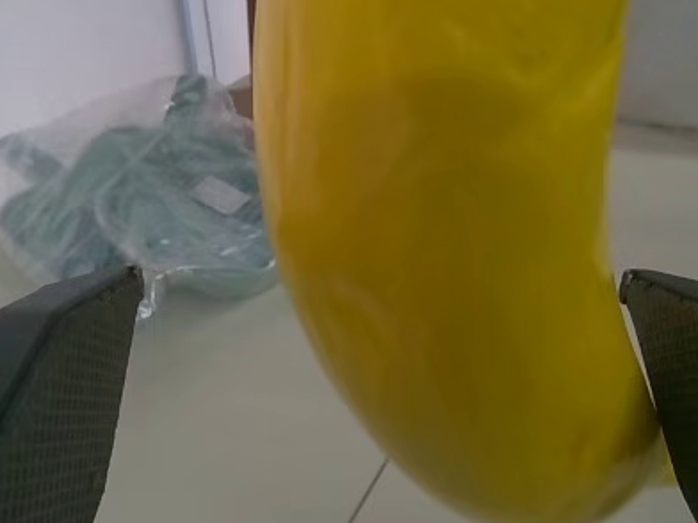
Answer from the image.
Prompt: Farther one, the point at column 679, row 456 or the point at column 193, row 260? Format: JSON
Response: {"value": "point at column 193, row 260"}

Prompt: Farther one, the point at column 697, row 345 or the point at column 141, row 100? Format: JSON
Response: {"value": "point at column 141, row 100"}

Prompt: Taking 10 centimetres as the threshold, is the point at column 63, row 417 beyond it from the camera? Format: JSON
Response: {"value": false}

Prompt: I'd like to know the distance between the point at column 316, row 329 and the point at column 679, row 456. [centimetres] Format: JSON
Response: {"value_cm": 4.5}

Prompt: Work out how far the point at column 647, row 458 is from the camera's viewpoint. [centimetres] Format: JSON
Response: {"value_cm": 8.8}

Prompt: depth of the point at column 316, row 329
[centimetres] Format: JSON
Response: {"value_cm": 7.8}

